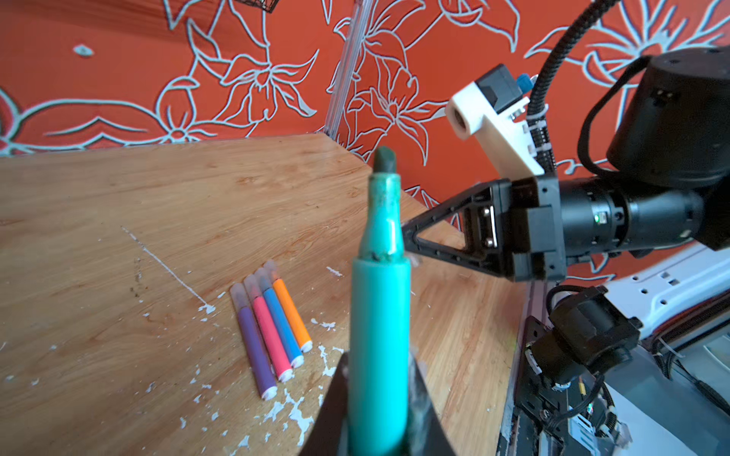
can see the green pen = YES
point 584,407 distance to camera (mm) = 333
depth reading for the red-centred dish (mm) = No red-centred dish in view
